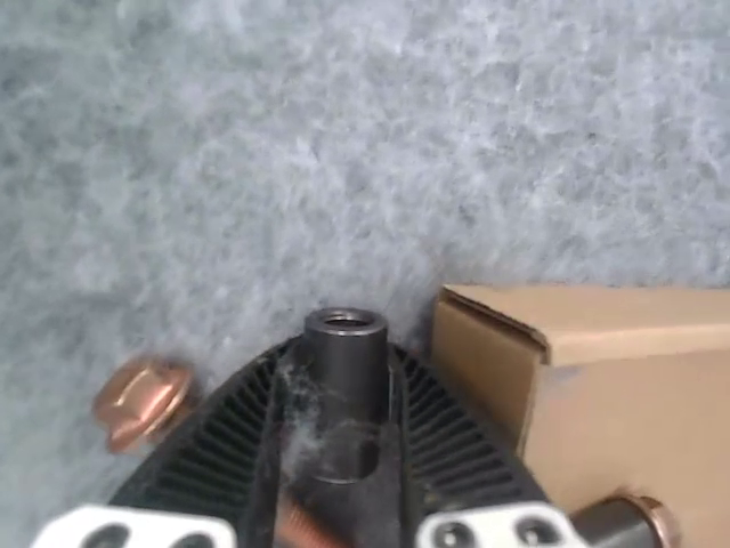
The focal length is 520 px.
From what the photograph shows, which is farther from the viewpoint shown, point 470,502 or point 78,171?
point 78,171

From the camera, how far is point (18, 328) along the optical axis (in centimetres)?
11.4

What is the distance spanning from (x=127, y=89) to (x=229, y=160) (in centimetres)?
2.6

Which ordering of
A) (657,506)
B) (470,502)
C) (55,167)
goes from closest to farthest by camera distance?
(470,502) < (55,167) < (657,506)

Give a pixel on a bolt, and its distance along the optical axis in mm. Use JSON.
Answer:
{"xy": [144, 402], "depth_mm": 114}

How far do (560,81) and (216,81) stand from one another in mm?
95

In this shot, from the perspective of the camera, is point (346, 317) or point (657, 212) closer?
point (346, 317)

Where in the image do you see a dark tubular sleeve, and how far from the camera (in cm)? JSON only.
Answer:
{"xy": [346, 337], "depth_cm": 10.6}

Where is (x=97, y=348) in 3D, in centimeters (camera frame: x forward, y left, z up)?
(12.0, 6.1, -1.8)

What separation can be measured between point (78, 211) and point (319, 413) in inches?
2.73

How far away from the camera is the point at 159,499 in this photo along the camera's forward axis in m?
0.08

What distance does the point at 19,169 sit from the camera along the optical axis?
110mm

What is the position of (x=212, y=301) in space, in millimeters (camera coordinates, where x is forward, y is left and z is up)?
(127, 36, -8)

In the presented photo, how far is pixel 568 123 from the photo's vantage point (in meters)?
0.15

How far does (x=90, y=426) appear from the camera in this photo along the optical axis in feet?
0.40

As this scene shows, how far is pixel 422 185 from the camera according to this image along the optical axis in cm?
14.0

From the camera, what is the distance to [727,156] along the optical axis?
0.18 metres

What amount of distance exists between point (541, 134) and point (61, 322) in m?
0.13

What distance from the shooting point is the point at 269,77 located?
4.82 inches
